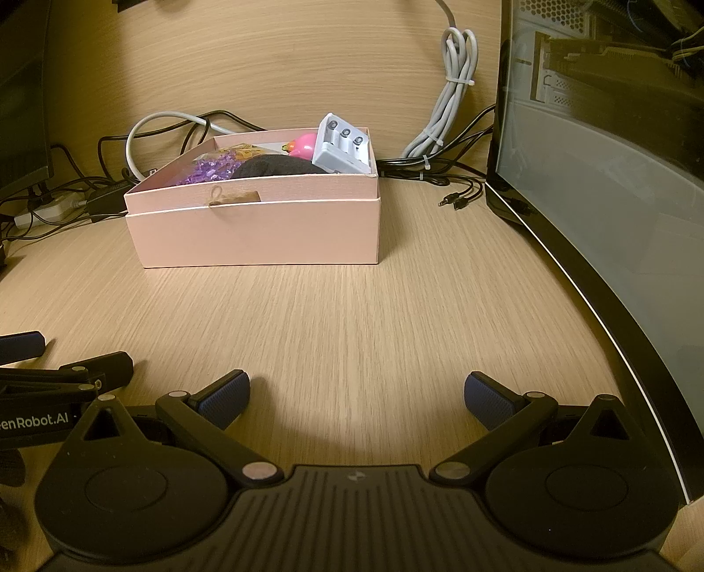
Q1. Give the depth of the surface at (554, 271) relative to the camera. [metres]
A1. 0.239m

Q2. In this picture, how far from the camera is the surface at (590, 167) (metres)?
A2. 0.160m

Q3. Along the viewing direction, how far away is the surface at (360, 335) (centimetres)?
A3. 18.5cm

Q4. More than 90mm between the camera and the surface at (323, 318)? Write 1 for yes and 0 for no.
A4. 1

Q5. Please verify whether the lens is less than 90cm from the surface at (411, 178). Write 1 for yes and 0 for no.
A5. 1

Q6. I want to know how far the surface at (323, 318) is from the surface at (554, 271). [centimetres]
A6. 19.4cm

